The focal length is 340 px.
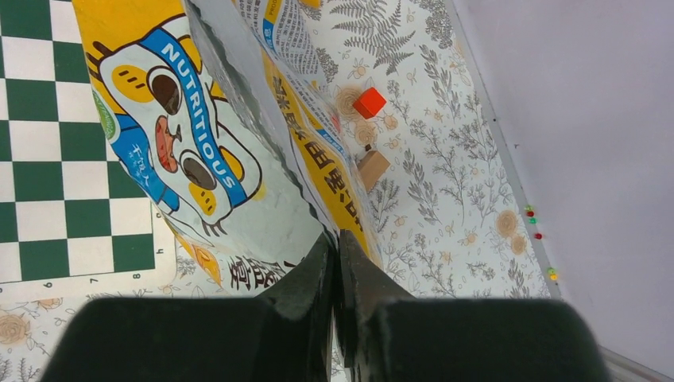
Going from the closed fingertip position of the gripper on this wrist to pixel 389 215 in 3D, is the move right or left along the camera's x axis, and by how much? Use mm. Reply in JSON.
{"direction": "right", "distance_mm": 64}

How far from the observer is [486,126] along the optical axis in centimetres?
48.4

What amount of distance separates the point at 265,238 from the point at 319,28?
1.007 ft

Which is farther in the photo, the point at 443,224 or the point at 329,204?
the point at 443,224

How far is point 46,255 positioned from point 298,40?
310 millimetres

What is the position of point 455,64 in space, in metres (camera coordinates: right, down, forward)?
(0.154, -0.176, 0.461)

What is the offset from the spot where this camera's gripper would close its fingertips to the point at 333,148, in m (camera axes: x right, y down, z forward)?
(-0.003, -0.042, 0.030)

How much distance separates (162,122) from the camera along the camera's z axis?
0.195 m

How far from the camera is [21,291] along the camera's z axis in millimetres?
317

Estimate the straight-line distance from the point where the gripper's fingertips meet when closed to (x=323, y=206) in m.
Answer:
0.015

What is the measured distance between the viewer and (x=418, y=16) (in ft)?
1.443

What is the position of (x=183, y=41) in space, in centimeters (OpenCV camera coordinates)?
(-7.6, -7.4, 16.6)

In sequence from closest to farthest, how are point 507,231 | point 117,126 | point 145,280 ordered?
1. point 117,126
2. point 145,280
3. point 507,231

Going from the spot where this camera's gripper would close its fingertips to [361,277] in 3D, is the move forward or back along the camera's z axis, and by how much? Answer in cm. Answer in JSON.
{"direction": "back", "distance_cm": 5.7}

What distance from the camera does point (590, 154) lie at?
1.338 feet

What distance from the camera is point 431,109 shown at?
453 millimetres

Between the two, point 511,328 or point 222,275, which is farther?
point 222,275

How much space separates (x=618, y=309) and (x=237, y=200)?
1.843 ft

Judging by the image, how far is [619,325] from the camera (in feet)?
1.617

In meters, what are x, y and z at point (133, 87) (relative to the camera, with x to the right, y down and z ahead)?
(-0.116, -0.060, 0.190)

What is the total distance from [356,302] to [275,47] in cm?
19.0

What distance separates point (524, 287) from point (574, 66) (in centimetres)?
31.9

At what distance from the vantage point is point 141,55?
0.577 ft

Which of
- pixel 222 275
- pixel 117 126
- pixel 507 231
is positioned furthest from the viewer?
pixel 507 231

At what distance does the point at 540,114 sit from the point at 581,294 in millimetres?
298

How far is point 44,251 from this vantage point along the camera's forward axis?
32.2 cm

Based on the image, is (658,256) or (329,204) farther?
(658,256)
